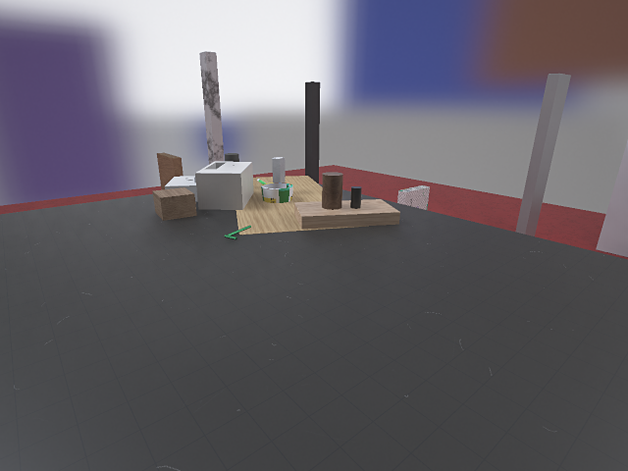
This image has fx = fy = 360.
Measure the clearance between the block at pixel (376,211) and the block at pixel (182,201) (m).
0.181

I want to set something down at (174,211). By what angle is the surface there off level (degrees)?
90

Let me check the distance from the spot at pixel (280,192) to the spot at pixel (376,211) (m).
0.223

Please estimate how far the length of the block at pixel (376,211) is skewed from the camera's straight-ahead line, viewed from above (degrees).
79

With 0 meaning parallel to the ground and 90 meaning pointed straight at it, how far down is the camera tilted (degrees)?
20

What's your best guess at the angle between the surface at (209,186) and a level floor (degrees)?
90

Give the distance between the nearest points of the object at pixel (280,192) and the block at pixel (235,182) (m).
0.027

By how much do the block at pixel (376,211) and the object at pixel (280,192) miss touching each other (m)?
0.083

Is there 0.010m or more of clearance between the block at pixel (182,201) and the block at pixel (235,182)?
Yes.

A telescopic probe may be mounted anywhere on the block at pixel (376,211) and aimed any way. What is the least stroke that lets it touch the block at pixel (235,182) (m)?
0.105

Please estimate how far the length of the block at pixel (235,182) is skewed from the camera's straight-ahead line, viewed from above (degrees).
1

